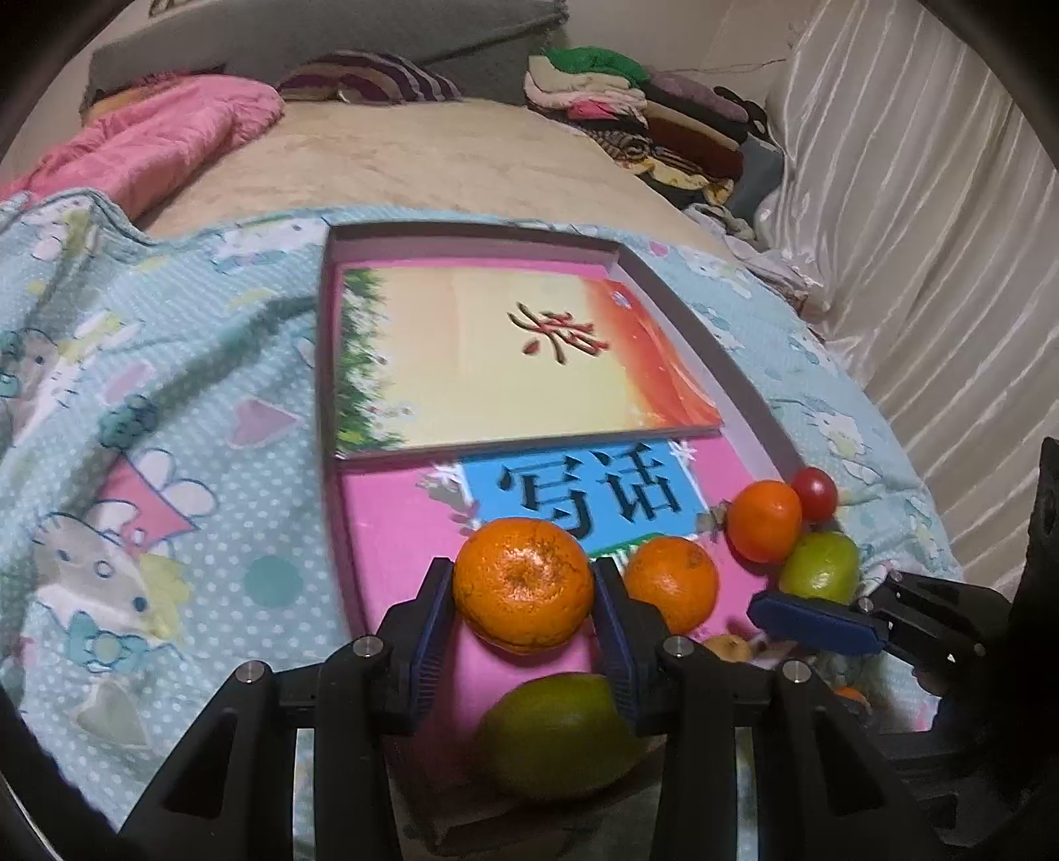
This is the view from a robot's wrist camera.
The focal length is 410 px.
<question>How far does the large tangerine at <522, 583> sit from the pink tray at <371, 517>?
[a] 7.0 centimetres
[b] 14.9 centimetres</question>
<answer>a</answer>
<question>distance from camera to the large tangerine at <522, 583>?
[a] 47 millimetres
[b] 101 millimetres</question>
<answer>b</answer>
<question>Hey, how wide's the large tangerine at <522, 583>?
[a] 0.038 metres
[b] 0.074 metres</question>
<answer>a</answer>
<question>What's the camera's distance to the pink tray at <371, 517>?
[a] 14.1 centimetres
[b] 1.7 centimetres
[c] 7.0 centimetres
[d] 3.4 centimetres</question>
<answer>a</answer>
